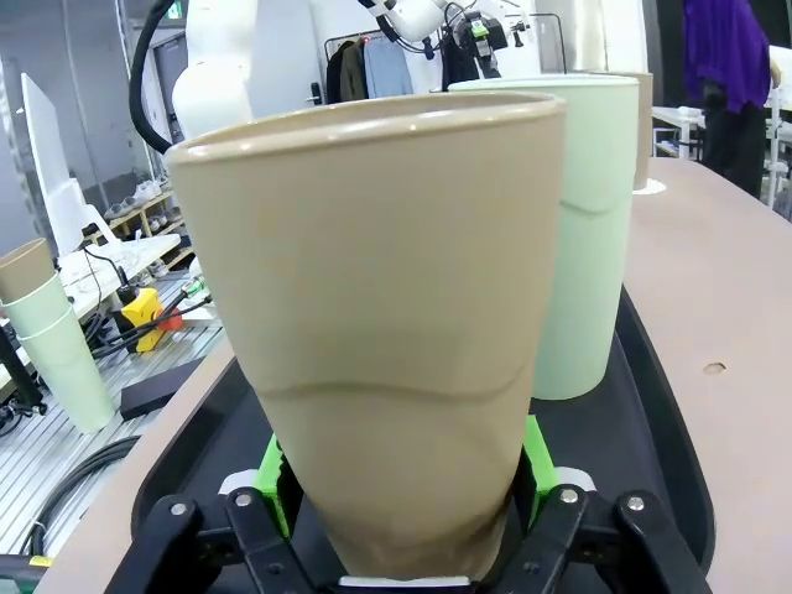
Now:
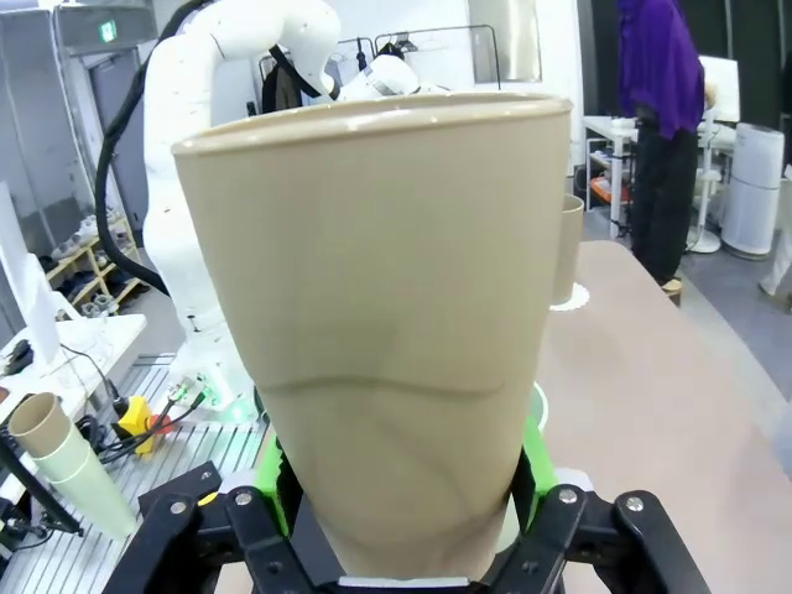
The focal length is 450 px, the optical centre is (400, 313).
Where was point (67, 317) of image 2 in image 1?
[103, 239]
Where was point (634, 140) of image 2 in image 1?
[701, 126]
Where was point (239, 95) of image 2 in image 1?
[303, 76]
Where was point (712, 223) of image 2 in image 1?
hidden
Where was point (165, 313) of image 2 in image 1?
hidden
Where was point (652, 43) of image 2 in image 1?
[716, 17]
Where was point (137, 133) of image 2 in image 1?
hidden
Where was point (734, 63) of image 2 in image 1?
out of view
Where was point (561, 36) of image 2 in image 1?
[626, 28]
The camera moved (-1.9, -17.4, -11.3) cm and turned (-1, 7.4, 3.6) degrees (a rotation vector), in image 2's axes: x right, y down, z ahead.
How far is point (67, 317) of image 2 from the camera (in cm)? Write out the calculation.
In image 1: (103, 239)
Lens distortion: too large to triangulate
Depth: about 103.2 cm
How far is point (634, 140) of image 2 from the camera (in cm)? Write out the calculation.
In image 1: (701, 126)
Lens distortion: too large to triangulate
Depth: about 239.2 cm
